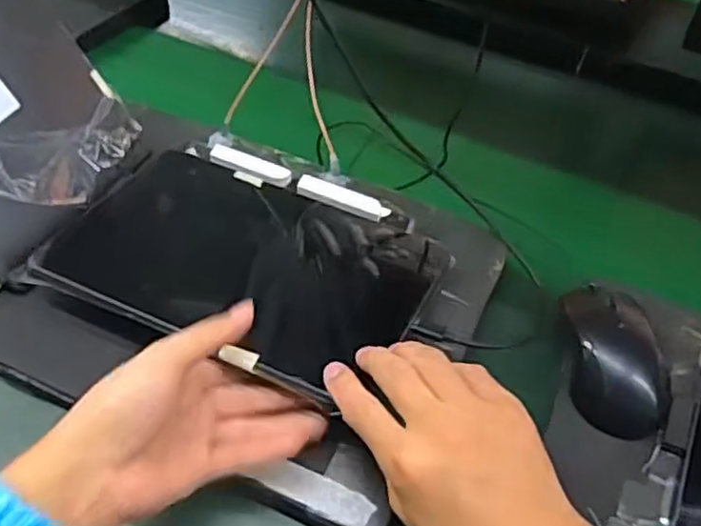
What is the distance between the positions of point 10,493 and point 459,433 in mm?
227

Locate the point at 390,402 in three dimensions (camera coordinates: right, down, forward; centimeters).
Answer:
(2.2, 7.7, 39.0)

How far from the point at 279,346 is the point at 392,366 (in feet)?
0.269

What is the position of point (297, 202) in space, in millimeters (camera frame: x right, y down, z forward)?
(-42, -47, 557)

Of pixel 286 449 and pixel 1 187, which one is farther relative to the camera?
pixel 1 187

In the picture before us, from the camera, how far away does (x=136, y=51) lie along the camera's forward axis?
2.407 feet

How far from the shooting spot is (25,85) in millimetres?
512

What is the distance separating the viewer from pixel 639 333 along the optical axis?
0.472 metres

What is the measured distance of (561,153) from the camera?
32.04 inches

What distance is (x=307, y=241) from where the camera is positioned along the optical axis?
0.521 meters

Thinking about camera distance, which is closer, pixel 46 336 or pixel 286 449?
pixel 286 449

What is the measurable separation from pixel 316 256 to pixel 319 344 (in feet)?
0.265

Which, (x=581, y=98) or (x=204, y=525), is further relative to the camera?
(x=581, y=98)

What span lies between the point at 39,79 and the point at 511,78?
510mm

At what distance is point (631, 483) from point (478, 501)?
0.150m

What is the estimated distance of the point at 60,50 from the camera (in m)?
0.536

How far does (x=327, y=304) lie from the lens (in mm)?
476

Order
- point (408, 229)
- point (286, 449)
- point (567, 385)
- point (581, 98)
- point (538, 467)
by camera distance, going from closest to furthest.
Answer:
point (538, 467) → point (286, 449) → point (567, 385) → point (408, 229) → point (581, 98)

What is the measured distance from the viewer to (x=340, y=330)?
462 millimetres

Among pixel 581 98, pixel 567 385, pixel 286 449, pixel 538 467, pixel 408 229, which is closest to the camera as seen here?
pixel 538 467

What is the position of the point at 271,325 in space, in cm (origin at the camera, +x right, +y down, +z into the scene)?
(-5.2, 4.1, 46.2)

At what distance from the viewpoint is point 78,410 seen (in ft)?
1.234

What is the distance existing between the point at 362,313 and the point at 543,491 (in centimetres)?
16.6
